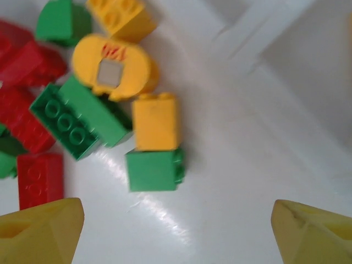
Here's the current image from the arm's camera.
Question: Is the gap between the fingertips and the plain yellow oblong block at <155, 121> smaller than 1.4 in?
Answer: No.

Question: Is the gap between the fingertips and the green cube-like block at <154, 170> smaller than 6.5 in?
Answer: Yes.

